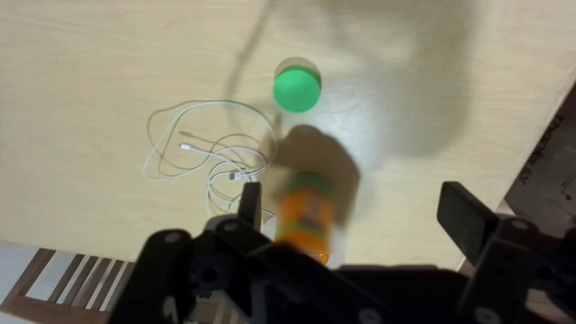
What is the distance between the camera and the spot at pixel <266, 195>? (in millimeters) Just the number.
646

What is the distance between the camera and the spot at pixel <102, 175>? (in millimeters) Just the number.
675

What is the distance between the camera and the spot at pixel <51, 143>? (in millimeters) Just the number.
637

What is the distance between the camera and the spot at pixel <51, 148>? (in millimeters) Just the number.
646

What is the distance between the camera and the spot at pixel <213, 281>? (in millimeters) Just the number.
115

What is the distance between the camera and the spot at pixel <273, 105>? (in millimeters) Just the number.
515

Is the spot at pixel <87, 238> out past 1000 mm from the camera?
No.

